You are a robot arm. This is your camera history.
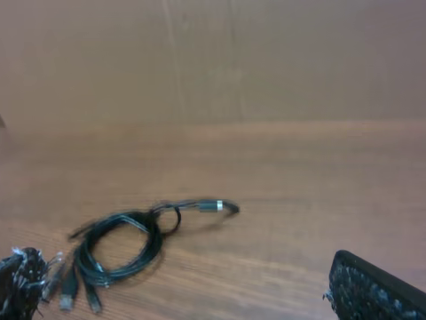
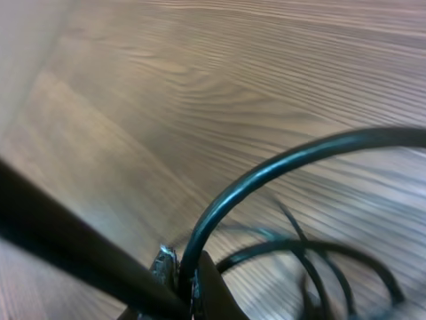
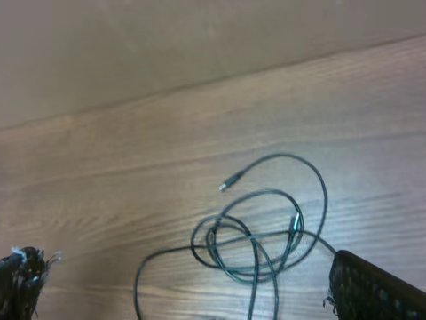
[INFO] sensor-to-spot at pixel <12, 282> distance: 7.1 cm
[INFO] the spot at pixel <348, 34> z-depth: 48.6 cm
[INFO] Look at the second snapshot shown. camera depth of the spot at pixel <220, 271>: 27.9 cm
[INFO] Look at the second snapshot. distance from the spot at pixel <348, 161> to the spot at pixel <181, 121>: 20.0 cm
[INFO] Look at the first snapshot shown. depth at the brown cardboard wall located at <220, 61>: 60.8 cm
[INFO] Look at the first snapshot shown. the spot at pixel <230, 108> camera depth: 65.6 cm
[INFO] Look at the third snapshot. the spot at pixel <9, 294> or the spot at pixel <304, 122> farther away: the spot at pixel <304, 122>
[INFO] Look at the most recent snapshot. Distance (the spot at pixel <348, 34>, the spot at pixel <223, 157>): 28.9 cm
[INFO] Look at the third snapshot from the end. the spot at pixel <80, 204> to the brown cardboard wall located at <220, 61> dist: 39.4 cm
